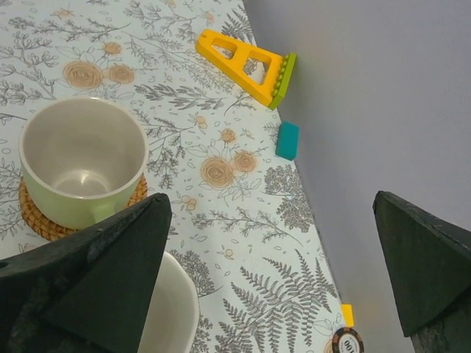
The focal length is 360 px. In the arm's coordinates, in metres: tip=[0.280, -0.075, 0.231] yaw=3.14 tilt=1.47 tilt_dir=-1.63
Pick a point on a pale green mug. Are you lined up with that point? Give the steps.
Pale green mug: at (84, 140)
Where the gripper would land, going straight down: (158, 303)
Offset right in the image ≈ -0.091 m
Offset up in the image ≈ 0.105 m
Image right, in the arm's axes = (cos(yaw), sin(yaw)) = (cos(3.14), sin(3.14)) = (-1.000, 0.002)
Image up, in the arm's axes = (-sin(yaw), cos(yaw)) = (-0.002, -1.000)
Move = offset right × image right + offset up × image up = -0.091 × (-1.000, 0.002) + 0.105 × (-0.002, -1.000) = (0.091, -0.105) m
Target = tip + move = (0.280, -0.075) + (0.091, -0.105) = (0.371, -0.180) m
Length of the move = √(0.091² + (-0.105)²) = 0.139 m
Lined up (within 0.02 m)? 0.139 ≥ 0.02, so no
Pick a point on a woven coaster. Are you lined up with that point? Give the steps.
Woven coaster: at (49, 229)
Where the gripper would land, going straight down: (158, 303)
Offset right in the image ≈ -0.101 m
Offset up in the image ≈ 0.049 m
Image right, in the arm's axes = (cos(yaw), sin(yaw)) = (cos(3.14), sin(3.14)) = (-1.000, 0.002)
Image up, in the arm's axes = (-sin(yaw), cos(yaw)) = (-0.002, -1.000)
Move = offset right × image right + offset up × image up = -0.101 × (-1.000, 0.002) + 0.049 × (-0.002, -1.000) = (0.101, -0.049) m
Target = tip + move = (0.280, -0.075) + (0.101, -0.049) = (0.381, -0.124) m
Length of the move = √(0.101² + (-0.049)²) = 0.112 m
Lined up (within 0.02 m)? 0.112 ≥ 0.02, so no
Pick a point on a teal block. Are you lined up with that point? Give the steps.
Teal block: at (289, 131)
Where the gripper would land, going straight down: (158, 303)
Offset right in the image ≈ 0.133 m
Offset up in the image ≈ 0.226 m
Image right, in the arm's axes = (cos(yaw), sin(yaw)) = (cos(3.14), sin(3.14)) = (-1.000, 0.002)
Image up, in the arm's axes = (-sin(yaw), cos(yaw)) = (-0.002, -1.000)
Move = offset right × image right + offset up × image up = 0.133 × (-1.000, 0.002) + 0.226 × (-0.002, -1.000) = (-0.133, -0.226) m
Target = tip + move = (0.280, -0.075) + (-0.133, -0.226) = (0.147, -0.301) m
Length of the move = √((-0.133)² + (-0.226)²) = 0.262 m
Lined up (within 0.02 m)? 0.262 ≥ 0.02, so no
